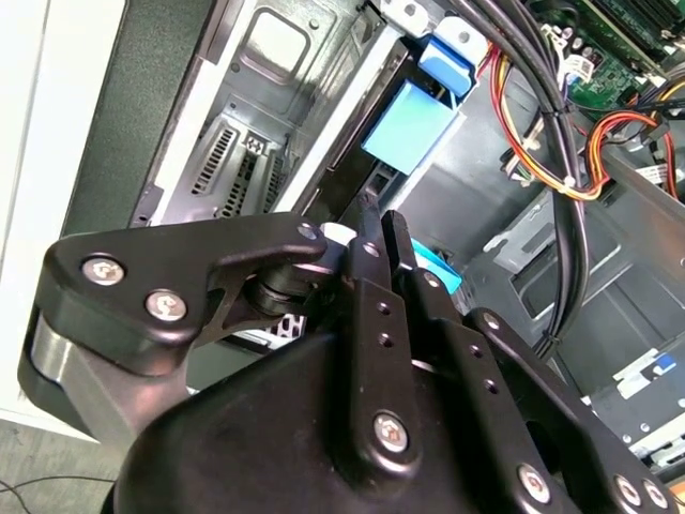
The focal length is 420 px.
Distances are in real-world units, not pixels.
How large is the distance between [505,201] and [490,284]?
2.69 inches

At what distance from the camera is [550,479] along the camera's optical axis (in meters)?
0.07

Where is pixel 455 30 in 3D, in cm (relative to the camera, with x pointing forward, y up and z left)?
(12.2, 6.5, -3.3)

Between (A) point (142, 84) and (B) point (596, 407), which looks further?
(B) point (596, 407)

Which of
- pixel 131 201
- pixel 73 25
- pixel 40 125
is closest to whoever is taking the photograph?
pixel 131 201

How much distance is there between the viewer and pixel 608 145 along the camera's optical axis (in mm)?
291

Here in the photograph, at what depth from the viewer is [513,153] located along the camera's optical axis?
0.818 ft

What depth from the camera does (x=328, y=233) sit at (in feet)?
0.42

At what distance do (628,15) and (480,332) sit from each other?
0.24m

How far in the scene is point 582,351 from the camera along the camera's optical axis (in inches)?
11.16

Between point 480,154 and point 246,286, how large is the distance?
0.25 m

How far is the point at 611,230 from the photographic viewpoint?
0.25 meters

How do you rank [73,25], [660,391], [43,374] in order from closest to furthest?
[43,374] → [660,391] → [73,25]

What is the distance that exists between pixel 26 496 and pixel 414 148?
296.2 centimetres

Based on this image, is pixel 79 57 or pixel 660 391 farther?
pixel 79 57

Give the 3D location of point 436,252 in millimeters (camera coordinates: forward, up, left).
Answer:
(365, 2, -81)

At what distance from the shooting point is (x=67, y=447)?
1.98 meters

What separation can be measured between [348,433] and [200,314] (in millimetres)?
32

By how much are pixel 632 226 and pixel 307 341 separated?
9.18 inches

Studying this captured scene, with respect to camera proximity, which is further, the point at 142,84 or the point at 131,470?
the point at 142,84

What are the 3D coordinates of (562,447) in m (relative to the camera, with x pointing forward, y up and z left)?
(0.092, -0.043, -0.049)

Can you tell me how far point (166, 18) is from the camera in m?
0.10

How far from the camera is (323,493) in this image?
0.06 meters
